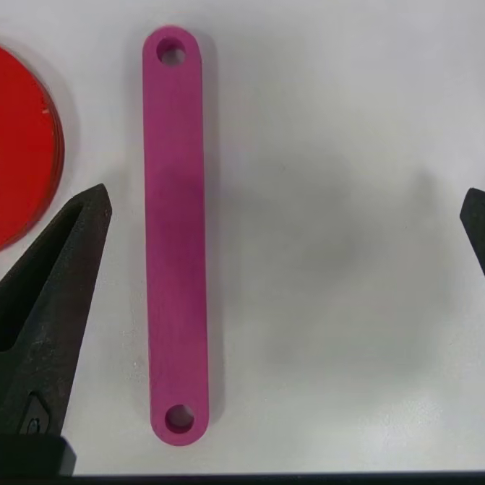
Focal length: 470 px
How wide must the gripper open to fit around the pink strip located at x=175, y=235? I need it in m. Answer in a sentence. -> The pink strip located at x=175, y=235 is approximately 0.019 m in width.
